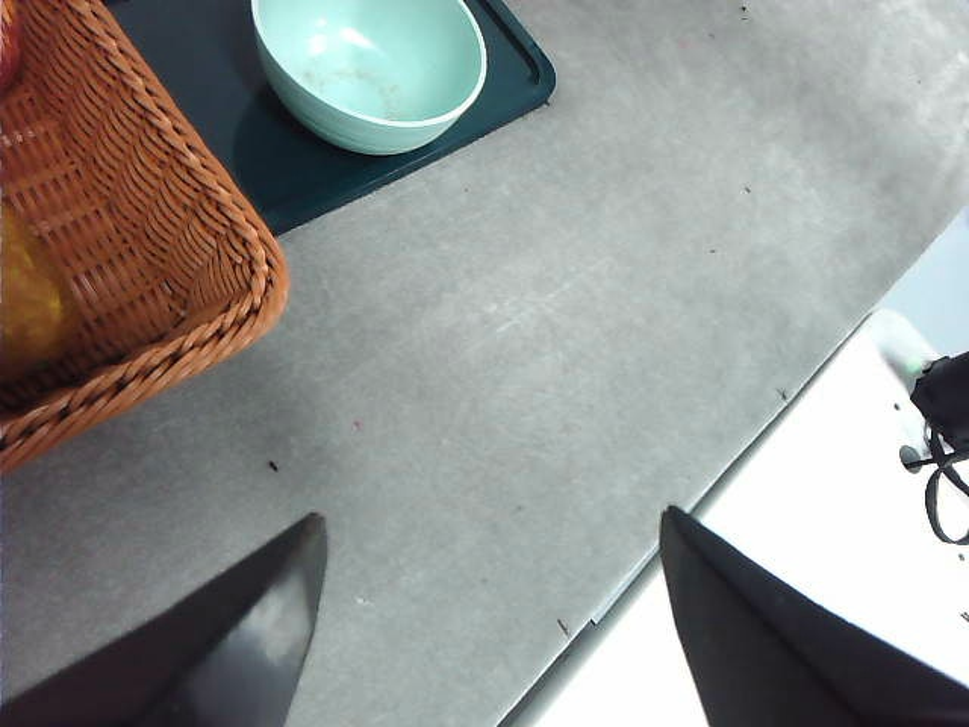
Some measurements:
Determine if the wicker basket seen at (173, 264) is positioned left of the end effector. yep
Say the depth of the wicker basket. Maybe 0.305m.
